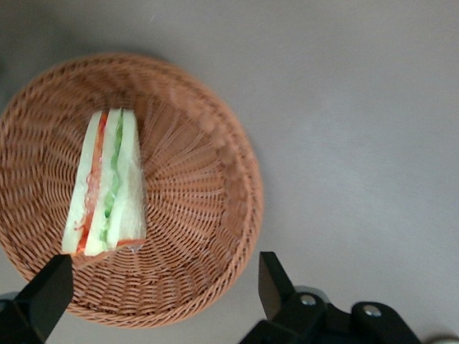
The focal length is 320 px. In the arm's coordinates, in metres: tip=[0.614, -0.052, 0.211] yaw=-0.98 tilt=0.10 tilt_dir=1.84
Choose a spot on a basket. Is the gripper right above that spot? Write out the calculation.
Basket: at (190, 285)
Going straight down, the gripper lands at: (213, 174)
Offset right in the image ~ -0.025 m
Offset up in the image ~ -0.124 m
Image right, in the arm's axes = (cos(yaw), sin(yaw)) = (cos(-0.98), sin(-0.98)) = (0.557, -0.830)
Image up, in the arm's axes = (-sin(yaw), cos(yaw)) = (0.830, 0.557)
Move = offset right * image right + offset up * image up = -0.025 * (0.557, -0.830) + (-0.124) * (0.830, 0.557) = (-0.117, -0.048) m
Goal = tip + move = (0.614, -0.052) + (-0.117, -0.048) = (0.497, -0.100) m
Distance to move = sqrt((-0.117)**2 + (-0.048)**2) = 0.126 m
Lined up (within 0.02 m)? 0.126 >= 0.02, so no
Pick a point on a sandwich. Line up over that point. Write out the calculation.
Sandwich: at (105, 183)
Going straight down, the gripper lands at: (213, 174)
Offset right in the image ~ -0.090 m
Offset up in the image ~ 0.007 m (measured in the arm's xy plane; from this camera angle, the point appears below the landing spot)
Image right, in the arm's axes = (cos(yaw), sin(yaw)) = (cos(-0.98), sin(-0.98)) = (0.557, -0.830)
Image up, in the arm's axes = (-sin(yaw), cos(yaw)) = (0.830, 0.557)
Move = offset right * image right + offset up * image up = -0.090 * (0.557, -0.830) + 0.007 * (0.830, 0.557) = (-0.044, 0.079) m
Goal = tip + move = (0.614, -0.052) + (-0.044, 0.079) = (0.570, 0.027) m
Distance to move = sqrt((-0.044)**2 + 0.079**2) = 0.090 m
Lined up before the move (within 0.02 m)? 0.090 >= 0.02, so no
